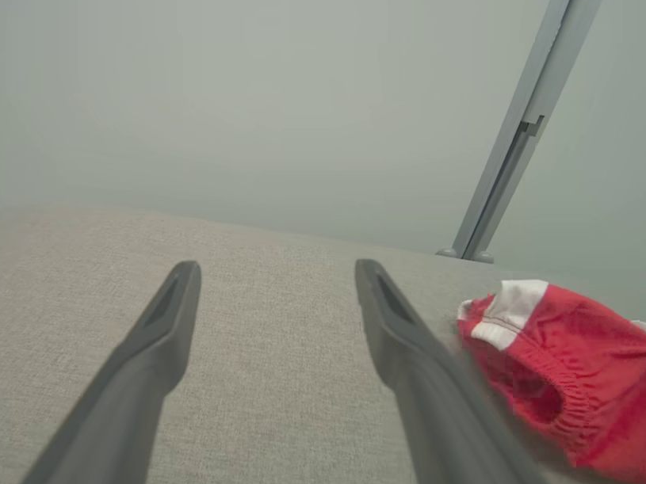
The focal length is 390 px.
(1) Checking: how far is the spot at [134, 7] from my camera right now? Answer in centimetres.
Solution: 54.2cm
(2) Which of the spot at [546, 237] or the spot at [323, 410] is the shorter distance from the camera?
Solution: the spot at [323, 410]
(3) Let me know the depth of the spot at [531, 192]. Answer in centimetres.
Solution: 73.0cm
